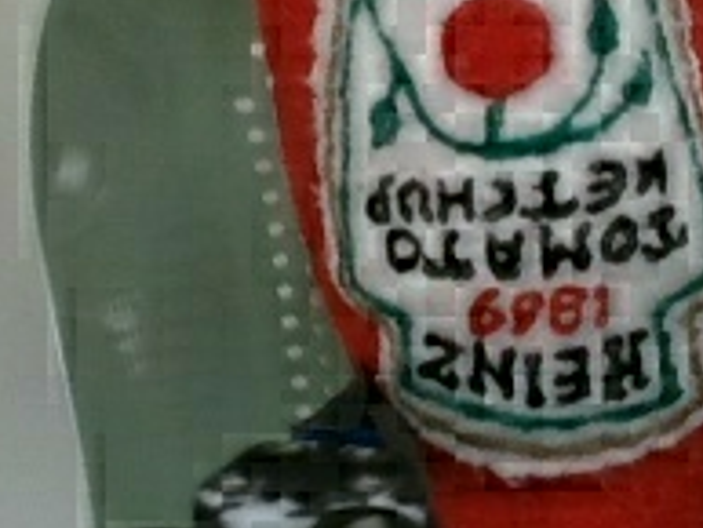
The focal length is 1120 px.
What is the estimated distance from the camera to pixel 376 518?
112 millimetres

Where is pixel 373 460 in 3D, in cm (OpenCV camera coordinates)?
(0.3, 2.3, 13.0)

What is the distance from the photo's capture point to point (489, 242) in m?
0.160

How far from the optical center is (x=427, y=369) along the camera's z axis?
0.538ft

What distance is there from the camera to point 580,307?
162 millimetres

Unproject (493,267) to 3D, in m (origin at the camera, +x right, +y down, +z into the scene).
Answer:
(0.020, 0.001, 0.161)

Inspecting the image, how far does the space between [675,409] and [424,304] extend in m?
0.040

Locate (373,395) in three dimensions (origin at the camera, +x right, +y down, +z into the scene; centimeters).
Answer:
(0.3, 1.9, 16.6)

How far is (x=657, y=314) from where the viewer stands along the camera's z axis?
0.532 feet

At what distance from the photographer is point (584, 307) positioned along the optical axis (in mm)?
162

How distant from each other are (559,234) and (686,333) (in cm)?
2.4

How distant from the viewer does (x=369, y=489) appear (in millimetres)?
122

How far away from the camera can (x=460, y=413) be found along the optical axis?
0.165 meters

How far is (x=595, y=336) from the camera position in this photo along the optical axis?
162mm
